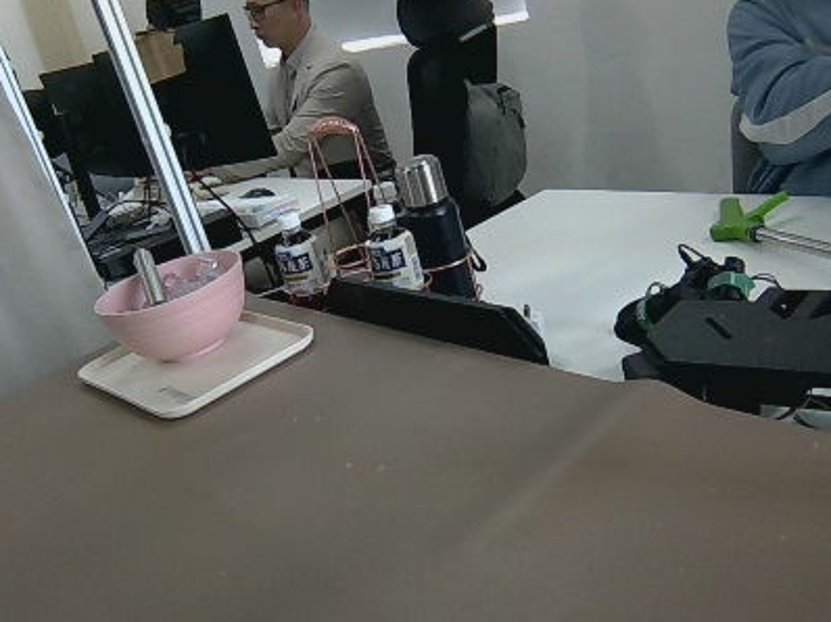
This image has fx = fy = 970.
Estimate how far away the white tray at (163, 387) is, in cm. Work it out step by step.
Real size ≈ 26.9 cm
Edge pixels: (109, 393), (312, 336)
Apparent size = sqrt((312 - 109)^2 + (393 - 336)^2) = 211 px
Depth = focal length * real size / apparent size = 970 * 26.9 / 211 = 123.7 cm
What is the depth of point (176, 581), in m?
0.790
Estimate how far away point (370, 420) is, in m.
0.950
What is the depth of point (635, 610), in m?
0.601
